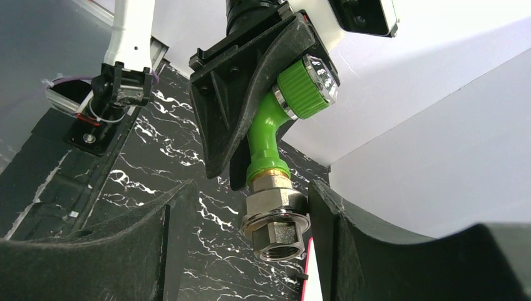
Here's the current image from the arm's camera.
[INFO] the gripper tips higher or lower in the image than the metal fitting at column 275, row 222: higher
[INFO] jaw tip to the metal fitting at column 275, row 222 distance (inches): 1.0
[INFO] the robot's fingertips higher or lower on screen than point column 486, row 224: higher
